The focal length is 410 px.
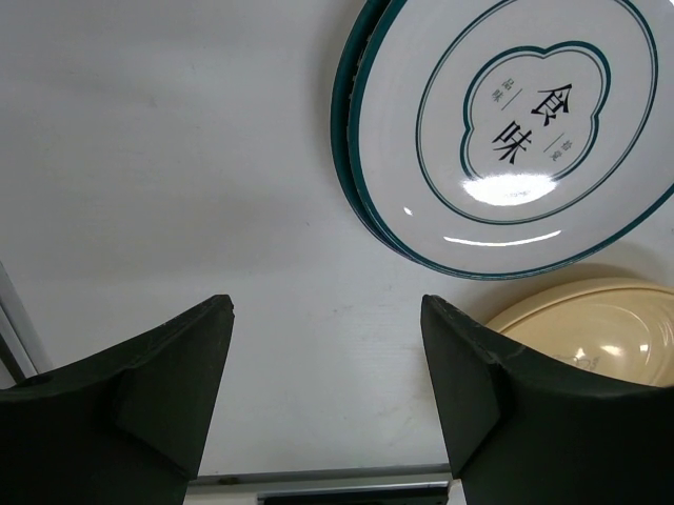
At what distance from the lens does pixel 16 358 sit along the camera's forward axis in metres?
0.283

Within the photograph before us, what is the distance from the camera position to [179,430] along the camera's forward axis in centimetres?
10.3

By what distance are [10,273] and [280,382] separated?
190mm

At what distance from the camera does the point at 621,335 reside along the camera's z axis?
1.004 ft

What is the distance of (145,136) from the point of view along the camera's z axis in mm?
201

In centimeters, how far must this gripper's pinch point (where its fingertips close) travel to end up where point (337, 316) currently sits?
13.6

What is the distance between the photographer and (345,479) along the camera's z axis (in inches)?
16.36

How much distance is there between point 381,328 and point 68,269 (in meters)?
0.203

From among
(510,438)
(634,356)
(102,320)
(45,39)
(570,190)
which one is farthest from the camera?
(634,356)

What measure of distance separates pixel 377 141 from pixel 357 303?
12.0cm

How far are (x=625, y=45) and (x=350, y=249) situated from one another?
167 millimetres

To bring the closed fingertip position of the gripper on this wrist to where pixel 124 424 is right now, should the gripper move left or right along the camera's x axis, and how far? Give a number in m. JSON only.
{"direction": "left", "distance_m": 0.035}

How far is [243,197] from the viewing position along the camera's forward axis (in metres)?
0.225

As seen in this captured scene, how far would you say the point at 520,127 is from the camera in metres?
0.203

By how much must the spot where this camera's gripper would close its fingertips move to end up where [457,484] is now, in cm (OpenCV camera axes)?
(3.6, 4.2, -4.4)

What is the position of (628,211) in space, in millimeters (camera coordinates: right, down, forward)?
(158, -25, 224)

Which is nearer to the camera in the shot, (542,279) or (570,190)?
(570,190)

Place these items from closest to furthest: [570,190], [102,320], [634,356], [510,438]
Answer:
[510,438]
[570,190]
[102,320]
[634,356]

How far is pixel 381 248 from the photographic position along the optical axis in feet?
0.831

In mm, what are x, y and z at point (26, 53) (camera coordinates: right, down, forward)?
(-135, -88, 176)

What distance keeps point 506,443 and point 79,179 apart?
227 millimetres

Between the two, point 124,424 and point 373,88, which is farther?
point 373,88

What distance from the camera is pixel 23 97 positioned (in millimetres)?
186

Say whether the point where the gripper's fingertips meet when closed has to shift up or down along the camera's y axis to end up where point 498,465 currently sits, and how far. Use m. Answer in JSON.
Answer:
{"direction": "down", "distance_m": 0.023}

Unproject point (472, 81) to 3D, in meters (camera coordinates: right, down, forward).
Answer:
(0.061, -0.081, 0.188)

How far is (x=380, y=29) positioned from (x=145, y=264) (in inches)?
7.19

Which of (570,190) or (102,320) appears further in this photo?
(102,320)
